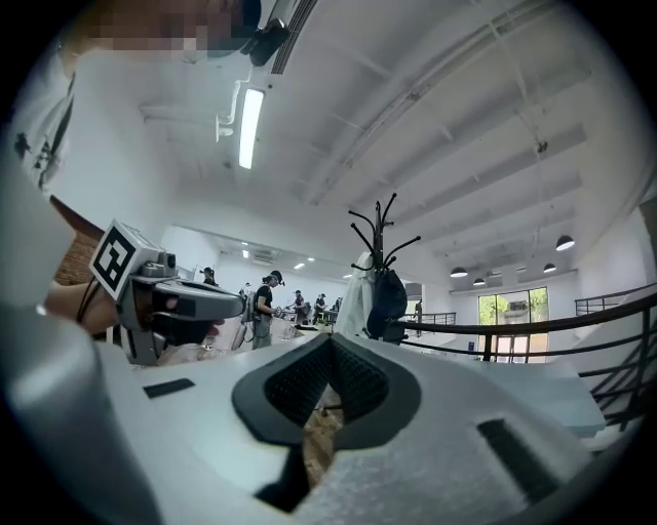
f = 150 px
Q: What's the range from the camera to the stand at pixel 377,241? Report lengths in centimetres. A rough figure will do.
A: 78 centimetres
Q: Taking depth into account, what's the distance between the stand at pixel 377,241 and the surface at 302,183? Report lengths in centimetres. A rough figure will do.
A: 294 centimetres
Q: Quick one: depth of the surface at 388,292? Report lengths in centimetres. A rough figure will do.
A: 62 centimetres
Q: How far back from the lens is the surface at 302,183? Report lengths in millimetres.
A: 3138 millimetres
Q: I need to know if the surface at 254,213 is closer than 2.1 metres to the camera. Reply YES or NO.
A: NO
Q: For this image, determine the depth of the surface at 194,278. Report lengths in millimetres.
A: 4212 millimetres
